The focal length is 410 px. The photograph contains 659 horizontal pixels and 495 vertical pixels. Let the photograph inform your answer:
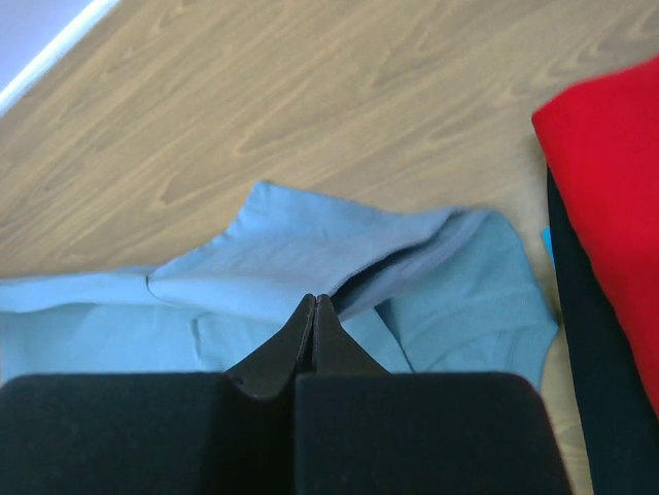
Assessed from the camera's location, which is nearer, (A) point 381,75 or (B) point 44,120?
(A) point 381,75

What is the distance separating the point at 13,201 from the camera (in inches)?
21.38

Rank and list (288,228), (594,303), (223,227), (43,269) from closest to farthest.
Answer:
(594,303) < (288,228) < (223,227) < (43,269)

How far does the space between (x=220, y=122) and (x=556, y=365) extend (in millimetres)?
332

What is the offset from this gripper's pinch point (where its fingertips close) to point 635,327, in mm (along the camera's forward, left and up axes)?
(28, -141, -15)

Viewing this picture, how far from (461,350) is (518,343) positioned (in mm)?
36

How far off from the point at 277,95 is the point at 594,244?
10.42 inches

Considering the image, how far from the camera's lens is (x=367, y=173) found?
0.306 metres

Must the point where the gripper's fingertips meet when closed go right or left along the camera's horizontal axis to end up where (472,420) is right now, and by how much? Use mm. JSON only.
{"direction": "right", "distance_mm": 17}

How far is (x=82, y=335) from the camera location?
45.8 cm

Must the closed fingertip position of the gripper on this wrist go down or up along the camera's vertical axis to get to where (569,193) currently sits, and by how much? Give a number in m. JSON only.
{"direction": "up", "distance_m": 0.047}

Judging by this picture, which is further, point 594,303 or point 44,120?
point 44,120

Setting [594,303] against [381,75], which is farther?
[381,75]

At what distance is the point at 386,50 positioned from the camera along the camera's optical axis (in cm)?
29.9

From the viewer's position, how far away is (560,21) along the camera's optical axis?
247mm

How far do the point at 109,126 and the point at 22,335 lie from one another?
0.980 ft

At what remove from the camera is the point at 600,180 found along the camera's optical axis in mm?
185

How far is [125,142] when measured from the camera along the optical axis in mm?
437

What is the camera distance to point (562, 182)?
0.662ft

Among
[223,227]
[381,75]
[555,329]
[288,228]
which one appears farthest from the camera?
[223,227]

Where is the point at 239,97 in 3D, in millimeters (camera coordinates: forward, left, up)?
(364, 84, 137)

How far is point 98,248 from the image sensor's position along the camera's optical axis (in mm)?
456

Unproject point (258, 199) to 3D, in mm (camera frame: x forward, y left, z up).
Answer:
(351, 64, 43)

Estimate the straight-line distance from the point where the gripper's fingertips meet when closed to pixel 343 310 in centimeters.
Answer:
13.7

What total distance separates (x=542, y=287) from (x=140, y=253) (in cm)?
37.5

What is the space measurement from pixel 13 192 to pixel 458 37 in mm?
589

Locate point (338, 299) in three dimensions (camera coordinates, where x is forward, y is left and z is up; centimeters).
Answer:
(28.9, -0.4, -3.6)
